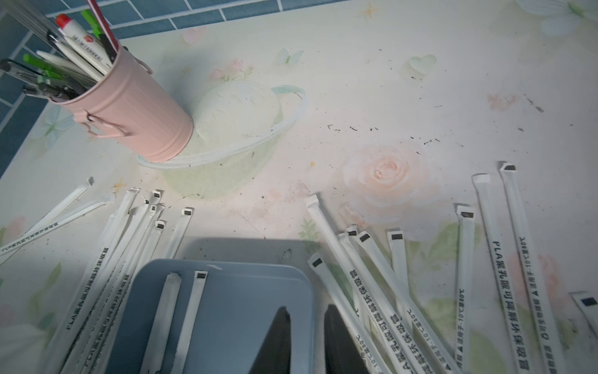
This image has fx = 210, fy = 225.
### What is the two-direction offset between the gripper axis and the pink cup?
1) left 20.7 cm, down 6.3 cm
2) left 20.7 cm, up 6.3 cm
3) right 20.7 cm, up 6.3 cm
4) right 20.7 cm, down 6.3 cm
2

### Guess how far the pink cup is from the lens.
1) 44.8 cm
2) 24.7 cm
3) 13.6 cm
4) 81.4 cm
2

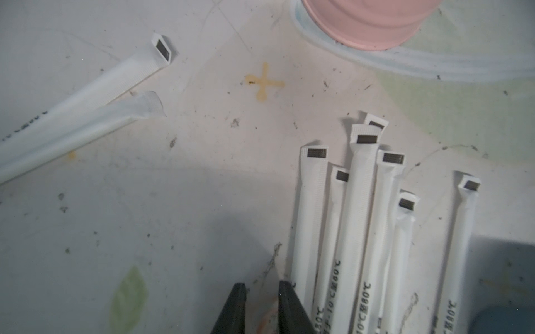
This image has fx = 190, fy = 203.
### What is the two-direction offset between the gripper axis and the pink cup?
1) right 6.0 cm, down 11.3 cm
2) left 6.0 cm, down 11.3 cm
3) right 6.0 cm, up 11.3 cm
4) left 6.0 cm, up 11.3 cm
3

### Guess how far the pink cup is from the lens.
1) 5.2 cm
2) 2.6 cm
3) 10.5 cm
3

